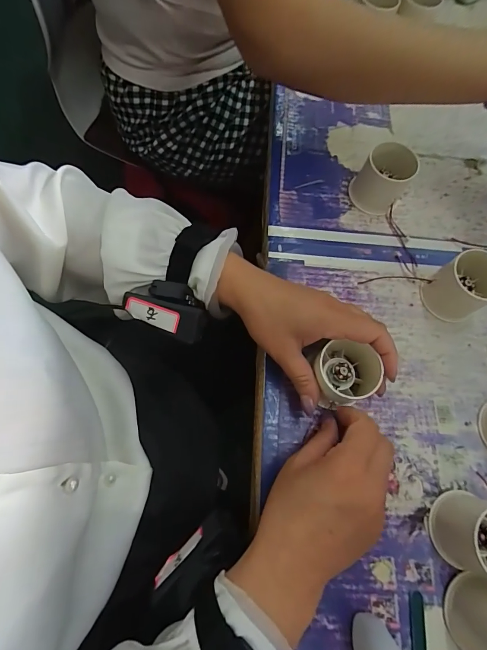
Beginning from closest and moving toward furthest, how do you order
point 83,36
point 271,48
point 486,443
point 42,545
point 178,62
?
point 42,545 → point 486,443 → point 271,48 → point 178,62 → point 83,36

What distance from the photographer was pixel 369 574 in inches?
10.35

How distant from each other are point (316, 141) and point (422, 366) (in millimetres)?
282

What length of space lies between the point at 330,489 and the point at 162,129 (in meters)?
0.559

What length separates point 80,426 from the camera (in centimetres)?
23.6

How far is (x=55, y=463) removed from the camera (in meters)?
0.208

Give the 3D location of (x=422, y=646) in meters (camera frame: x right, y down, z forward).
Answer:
(0.131, 0.235, 0.249)

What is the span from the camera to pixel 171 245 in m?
0.286

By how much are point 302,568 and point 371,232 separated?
12.26 inches

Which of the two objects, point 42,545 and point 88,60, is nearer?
point 42,545

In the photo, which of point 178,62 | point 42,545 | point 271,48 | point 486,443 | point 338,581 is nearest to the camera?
point 42,545

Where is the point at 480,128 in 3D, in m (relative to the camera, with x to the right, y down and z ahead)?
(0.301, -0.249, 0.431)

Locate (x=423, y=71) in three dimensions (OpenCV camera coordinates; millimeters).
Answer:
(156, -220, 294)

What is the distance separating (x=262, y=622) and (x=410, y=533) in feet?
0.480

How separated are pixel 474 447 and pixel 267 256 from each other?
25.6 centimetres

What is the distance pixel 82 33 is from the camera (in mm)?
626

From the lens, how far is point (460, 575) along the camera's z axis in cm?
26.5

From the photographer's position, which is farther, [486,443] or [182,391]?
[182,391]

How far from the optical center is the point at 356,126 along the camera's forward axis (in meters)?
0.414

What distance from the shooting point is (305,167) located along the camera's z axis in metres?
0.387

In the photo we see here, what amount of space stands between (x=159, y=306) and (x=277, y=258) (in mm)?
135

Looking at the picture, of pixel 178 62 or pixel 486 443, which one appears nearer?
pixel 486 443

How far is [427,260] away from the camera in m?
0.359
